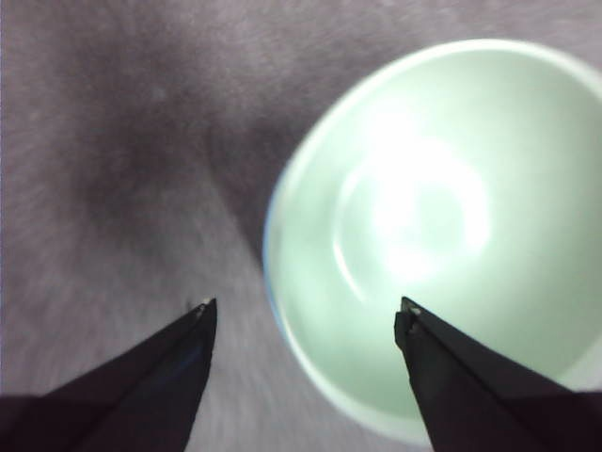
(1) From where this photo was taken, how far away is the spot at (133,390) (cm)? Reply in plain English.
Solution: From the lens, the spot at (133,390) is about 8.2 centimeters away.
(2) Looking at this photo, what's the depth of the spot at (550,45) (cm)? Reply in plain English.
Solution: In this image, the depth of the spot at (550,45) is roughly 26.9 centimeters.
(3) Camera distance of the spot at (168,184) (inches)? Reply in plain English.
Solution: Relative to the camera, the spot at (168,184) sits at a depth of 8.3 inches.
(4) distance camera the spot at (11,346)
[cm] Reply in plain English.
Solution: The spot at (11,346) sits 18.9 centimeters from the camera.
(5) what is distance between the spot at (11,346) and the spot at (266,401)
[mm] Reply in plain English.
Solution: Straight-line distance, the spot at (11,346) to the spot at (266,401): 118 millimeters.
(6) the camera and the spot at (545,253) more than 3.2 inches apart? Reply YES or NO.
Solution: YES
